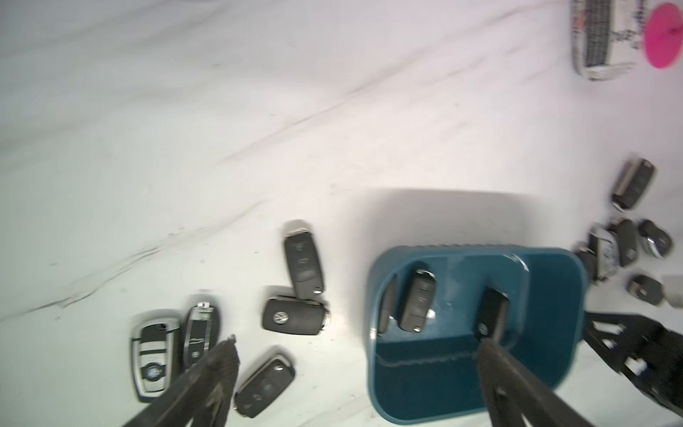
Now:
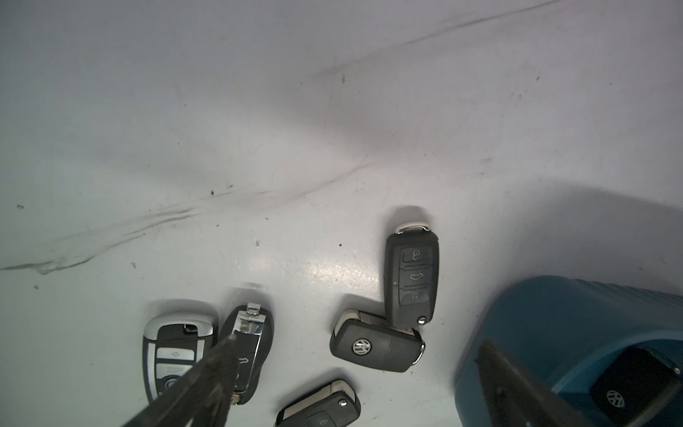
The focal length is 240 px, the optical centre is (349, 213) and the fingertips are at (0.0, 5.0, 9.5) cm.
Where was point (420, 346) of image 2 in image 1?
[324, 311]
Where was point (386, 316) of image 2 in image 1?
[296, 296]
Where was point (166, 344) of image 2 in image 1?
[146, 340]
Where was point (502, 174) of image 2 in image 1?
[346, 191]
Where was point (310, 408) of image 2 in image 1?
[257, 378]
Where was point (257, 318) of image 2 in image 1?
[206, 310]
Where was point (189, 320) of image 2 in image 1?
[161, 321]
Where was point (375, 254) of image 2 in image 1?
[279, 254]
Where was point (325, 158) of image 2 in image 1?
[235, 202]
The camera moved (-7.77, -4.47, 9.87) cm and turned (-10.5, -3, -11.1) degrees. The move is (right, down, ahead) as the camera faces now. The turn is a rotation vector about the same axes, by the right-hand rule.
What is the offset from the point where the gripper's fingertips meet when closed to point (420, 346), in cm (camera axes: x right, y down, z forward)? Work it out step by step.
Match in image 1: (324, 311)
Lens distortion: small
With the camera's turn undone = (324, 311) rotated by (10.5, 3, 11.1) degrees = (324, 258)
Parallax in x = 324 − 420 = -96 px
Pixels from centre = 324 − 349 = -25 px
Depth = (focal length × move right − pixels from centre × move ahead) ÷ parallax = (240 × (-7.77) − (-25) × 9.87) ÷ (-96) = (-1864.8 − (-246.75)) ÷ (-96) = -1618.05 ÷ (-96) = 16.9 cm
Right of the camera ≈ 5.0 cm
Down from the camera ≈ 8.8 cm
Offset = (right, down, depth) − fingertips = (5.0, 8.8, 16.9) − (0.0, 5.0, 9.5) = (5.0, 3.8, 7.4) cm
Is that point where the fingertips would close? no
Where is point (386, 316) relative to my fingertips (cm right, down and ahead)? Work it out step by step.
Match in image 1: (296, 296)
Lens distortion: small
With the camera's turn undone = (296, 296) rotated by (10.5, 3, 11.1) degrees = (301, 239)
Parallax in x = 301 − 386 = -85 px
Pixels from centre = 301 − 349 = -48 px
Depth = (focal length × move right − pixels from centre × move ahead) ÷ parallax = (240 × (-7.77) − (-48) × 9.87) ÷ (-85) = (-1864.8 − (-473.76)) ÷ (-85) = -1391.04 ÷ (-85) = 16.4 cm
Right of the camera ≈ 2.5 cm
Down from the camera ≈ 6.6 cm
Offset = (right, down, depth) − fingertips = (2.5, 6.6, 16.4) − (0.0, 5.0, 9.5) = (2.5, 1.6, 6.9) cm
Is that point where the fingertips would close? no
